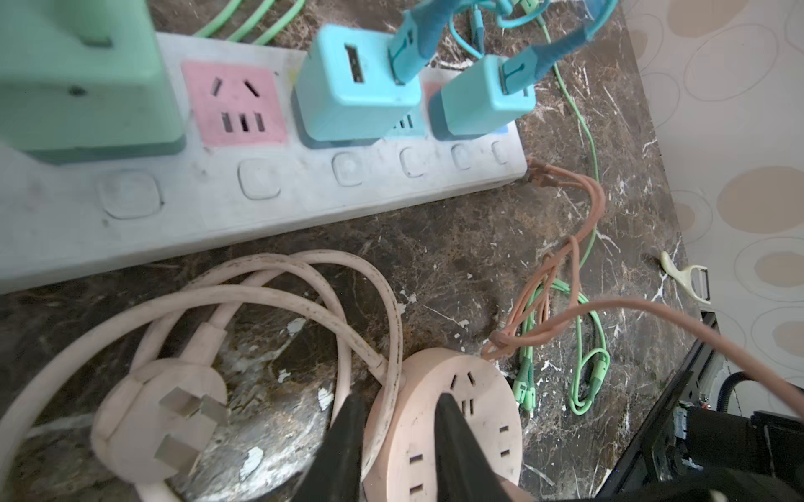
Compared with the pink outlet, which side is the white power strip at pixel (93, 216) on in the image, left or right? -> Left.
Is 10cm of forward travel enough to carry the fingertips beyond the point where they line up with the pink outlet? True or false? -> True.
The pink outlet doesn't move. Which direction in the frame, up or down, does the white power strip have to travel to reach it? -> Up.
